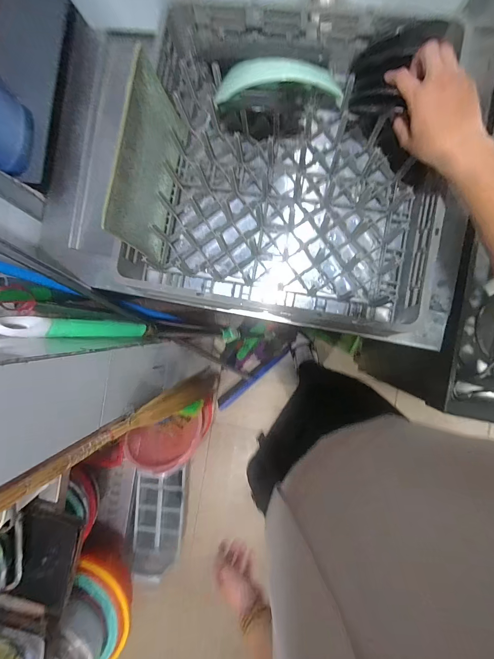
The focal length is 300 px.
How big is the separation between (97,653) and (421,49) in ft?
5.807

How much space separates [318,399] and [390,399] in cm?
42.4

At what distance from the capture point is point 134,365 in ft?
2.085

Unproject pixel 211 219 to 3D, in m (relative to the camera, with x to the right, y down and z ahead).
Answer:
(-0.070, -0.216, 0.595)

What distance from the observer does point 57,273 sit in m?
0.550

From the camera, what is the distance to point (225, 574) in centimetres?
57.3

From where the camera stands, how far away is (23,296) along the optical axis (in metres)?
0.521

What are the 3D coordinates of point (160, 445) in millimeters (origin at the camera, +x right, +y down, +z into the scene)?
(-344, 460, 1200)

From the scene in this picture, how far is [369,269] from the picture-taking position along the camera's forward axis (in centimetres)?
56.5

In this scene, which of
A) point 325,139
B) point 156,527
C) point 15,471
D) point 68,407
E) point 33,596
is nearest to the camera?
point 15,471

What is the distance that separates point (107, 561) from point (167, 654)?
1123mm

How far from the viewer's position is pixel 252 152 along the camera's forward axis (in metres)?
0.580

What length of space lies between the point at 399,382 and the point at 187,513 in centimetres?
114.2

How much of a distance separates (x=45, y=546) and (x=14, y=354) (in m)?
0.590

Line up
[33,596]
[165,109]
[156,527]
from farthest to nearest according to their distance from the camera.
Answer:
[156,527] → [33,596] → [165,109]

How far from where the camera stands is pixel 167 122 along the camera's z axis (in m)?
0.526

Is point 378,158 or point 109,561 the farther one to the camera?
point 109,561

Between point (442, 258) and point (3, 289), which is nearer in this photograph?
point (3, 289)

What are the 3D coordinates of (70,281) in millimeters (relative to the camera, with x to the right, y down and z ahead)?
(-333, -91, 570)

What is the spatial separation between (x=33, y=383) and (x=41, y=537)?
2.071ft

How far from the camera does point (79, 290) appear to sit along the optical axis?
0.588 metres

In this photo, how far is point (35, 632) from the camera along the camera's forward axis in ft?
2.512
